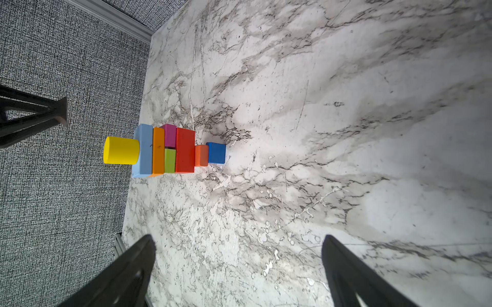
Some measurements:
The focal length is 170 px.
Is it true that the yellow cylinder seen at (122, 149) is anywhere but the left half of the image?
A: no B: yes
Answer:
A
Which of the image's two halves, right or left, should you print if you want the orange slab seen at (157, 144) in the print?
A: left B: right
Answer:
A
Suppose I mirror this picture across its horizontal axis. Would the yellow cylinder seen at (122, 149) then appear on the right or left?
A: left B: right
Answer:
A
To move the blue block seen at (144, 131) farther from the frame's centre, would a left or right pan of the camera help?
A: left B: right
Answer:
B
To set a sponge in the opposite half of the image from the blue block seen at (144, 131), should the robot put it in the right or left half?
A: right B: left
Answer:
A
